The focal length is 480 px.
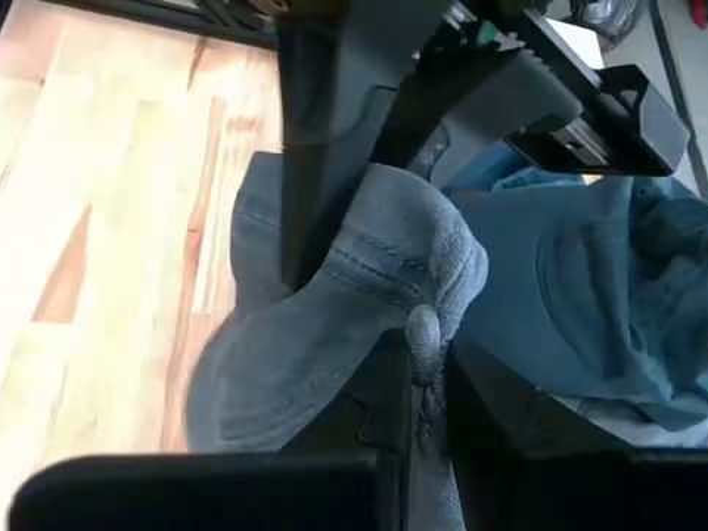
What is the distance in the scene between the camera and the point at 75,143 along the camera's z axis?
1.603ft

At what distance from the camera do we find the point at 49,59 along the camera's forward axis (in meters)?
0.517

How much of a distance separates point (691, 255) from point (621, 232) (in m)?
0.039

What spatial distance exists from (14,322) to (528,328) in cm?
41.3

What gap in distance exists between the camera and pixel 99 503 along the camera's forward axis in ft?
0.121

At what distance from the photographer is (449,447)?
0.090m

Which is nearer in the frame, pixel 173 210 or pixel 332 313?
pixel 332 313

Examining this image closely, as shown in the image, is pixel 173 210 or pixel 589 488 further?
pixel 173 210

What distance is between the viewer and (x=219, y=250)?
1.573ft

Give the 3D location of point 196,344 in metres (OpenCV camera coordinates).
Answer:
(-0.141, 0.071, 0.441)

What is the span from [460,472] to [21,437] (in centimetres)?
42.3

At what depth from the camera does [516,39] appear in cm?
12.1

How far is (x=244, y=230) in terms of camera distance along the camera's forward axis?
0.455 feet

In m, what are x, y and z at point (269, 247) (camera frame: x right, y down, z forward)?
(-0.023, -0.005, 0.135)

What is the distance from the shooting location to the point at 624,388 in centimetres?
26.9

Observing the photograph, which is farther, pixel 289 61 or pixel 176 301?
pixel 176 301

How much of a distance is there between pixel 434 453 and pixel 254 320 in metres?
0.063
